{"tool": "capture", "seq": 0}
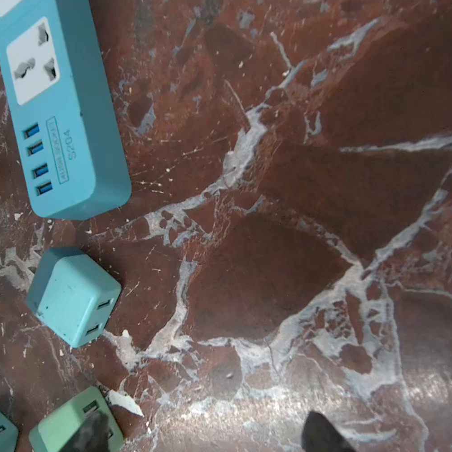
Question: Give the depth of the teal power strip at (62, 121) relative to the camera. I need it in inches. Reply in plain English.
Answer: The depth is 6.4 inches.

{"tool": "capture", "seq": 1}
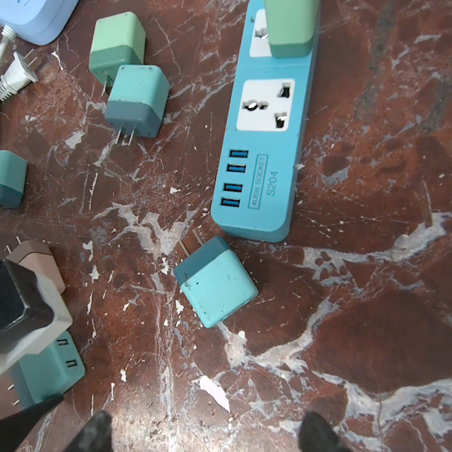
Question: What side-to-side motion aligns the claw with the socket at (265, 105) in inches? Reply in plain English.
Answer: I'd say 1.8 inches to the right.

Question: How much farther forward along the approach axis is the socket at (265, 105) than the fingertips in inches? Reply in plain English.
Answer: 6.3 inches.

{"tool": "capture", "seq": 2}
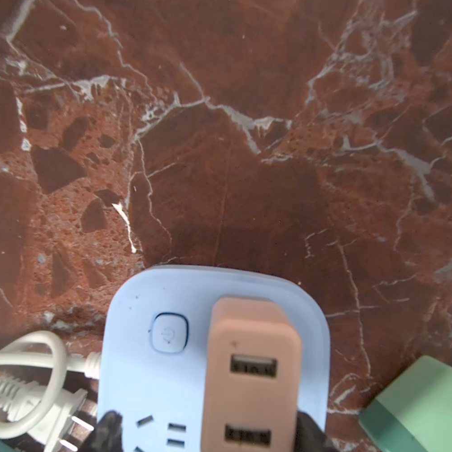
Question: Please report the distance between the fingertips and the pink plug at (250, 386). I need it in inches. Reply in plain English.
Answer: roughly 1.0 inches

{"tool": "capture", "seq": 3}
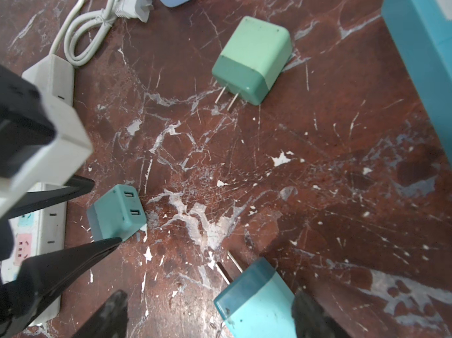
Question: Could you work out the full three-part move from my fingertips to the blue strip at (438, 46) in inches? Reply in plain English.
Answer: It's 4.4 inches to the right, 3.6 inches up and 2.2 inches forward.

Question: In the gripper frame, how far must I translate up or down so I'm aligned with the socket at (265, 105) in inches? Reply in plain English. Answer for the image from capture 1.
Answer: That's 3.1 inches up, gripper frame.

